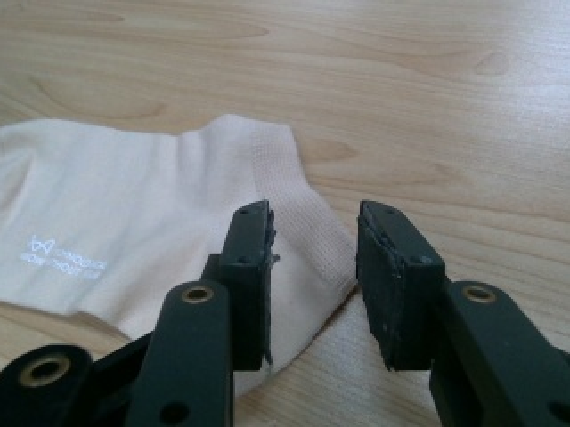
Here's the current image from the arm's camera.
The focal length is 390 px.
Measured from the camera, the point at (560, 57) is 149 millimetres away.
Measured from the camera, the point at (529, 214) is 118 millimetres away.
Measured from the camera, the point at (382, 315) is 81 millimetres away.
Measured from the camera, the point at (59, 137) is 181 millimetres away.
